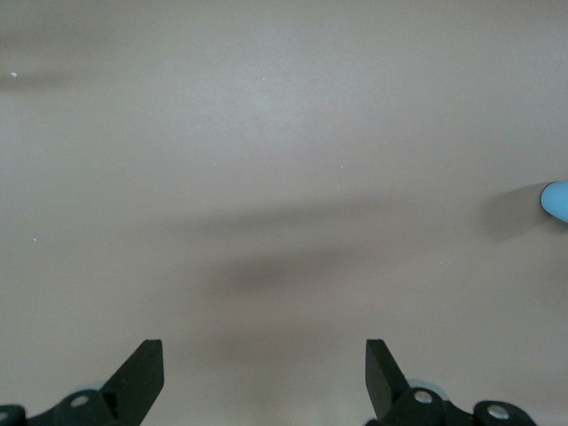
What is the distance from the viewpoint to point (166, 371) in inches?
23.77

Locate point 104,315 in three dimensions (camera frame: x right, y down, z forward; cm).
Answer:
(-30.8, 16.6, 57.6)

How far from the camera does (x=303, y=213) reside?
1.799 ft

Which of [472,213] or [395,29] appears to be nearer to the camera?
[395,29]

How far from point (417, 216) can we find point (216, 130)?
34.4cm

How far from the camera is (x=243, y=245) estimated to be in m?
0.56

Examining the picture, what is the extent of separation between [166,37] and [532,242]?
66.2cm

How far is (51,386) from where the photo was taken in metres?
0.60

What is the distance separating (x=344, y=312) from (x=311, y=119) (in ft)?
1.07

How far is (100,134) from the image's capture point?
20.04 inches

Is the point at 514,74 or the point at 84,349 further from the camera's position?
the point at 84,349

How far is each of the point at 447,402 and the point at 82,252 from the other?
1.912 ft

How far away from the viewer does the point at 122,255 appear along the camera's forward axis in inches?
21.76

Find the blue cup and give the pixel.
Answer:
(557, 200)

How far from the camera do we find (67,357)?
0.59 metres

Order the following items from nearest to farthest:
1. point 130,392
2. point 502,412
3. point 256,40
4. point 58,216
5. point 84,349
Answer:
1. point 502,412
2. point 130,392
3. point 256,40
4. point 58,216
5. point 84,349

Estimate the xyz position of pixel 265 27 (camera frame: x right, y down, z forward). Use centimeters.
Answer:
(-3.0, -26.8, 48.5)

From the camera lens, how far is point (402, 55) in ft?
1.64
